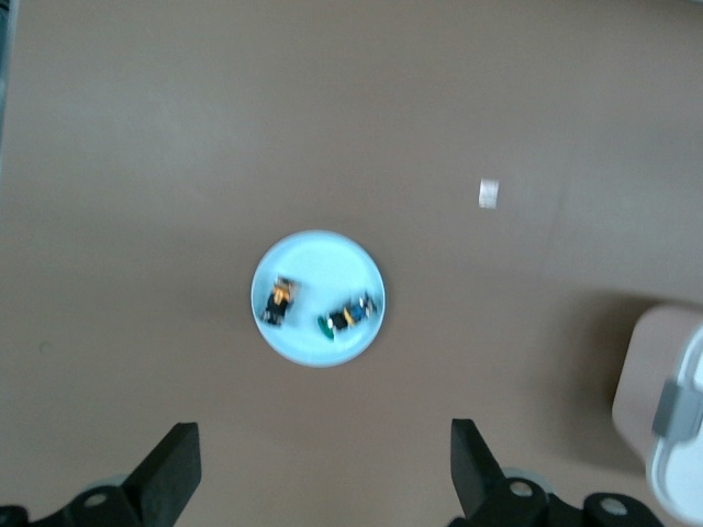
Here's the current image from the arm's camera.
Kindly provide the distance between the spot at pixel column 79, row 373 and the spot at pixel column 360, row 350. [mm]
Roughly 432 mm.
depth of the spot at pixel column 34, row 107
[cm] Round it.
Roughly 59 cm.
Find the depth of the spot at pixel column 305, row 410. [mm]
Roughly 625 mm.
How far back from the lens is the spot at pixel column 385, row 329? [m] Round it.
Roughly 0.60 m.
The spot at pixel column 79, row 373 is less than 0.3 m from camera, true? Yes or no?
No.
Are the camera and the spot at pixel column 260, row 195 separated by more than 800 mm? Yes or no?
No.
